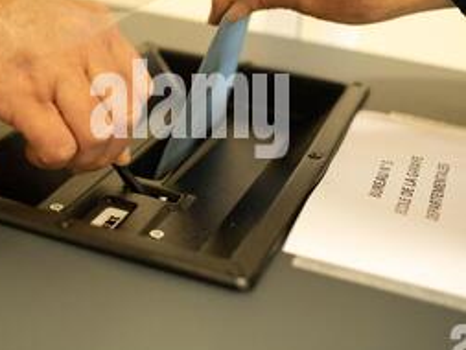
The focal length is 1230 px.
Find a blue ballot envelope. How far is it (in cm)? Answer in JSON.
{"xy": [205, 94], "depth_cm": 72.0}
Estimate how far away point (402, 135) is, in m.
0.75
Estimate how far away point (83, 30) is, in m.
0.65
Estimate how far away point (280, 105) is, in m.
0.84
